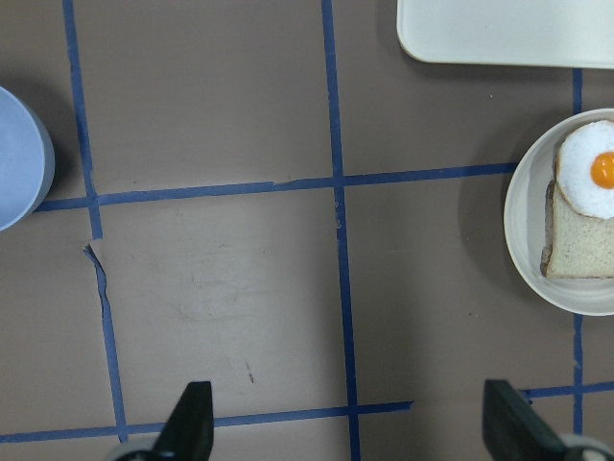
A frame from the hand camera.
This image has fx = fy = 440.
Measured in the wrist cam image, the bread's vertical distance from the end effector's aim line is 0.009 m up.
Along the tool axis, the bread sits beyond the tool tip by 0.280 m.
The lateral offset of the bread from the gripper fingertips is 0.249 m to the right.
